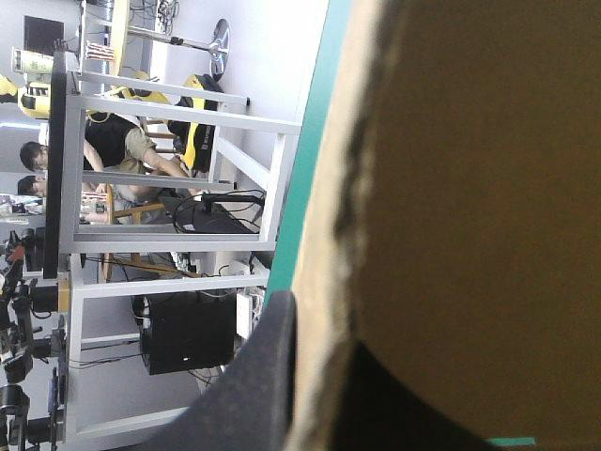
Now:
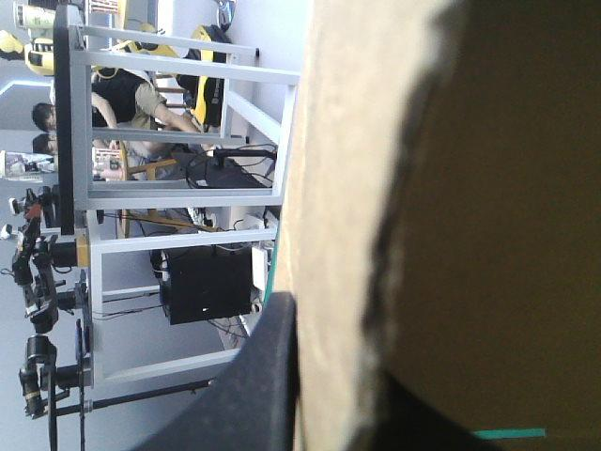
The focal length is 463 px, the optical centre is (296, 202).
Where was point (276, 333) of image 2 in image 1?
on the gripper
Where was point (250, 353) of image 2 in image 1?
on the gripper
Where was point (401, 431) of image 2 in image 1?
on the gripper
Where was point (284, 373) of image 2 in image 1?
on the gripper
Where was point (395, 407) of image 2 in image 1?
on the gripper
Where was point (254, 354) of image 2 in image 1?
on the gripper
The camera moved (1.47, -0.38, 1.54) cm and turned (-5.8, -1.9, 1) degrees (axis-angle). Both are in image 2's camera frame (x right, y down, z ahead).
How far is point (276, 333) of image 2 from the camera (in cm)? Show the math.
Same point in image 1: it moves with the camera, so can't triangulate
Depth by eye ≈ 9.3 cm
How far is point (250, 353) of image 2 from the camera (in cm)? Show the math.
Same point in image 1: it moves with the camera, so can't triangulate
Depth by eye ≈ 8.6 cm
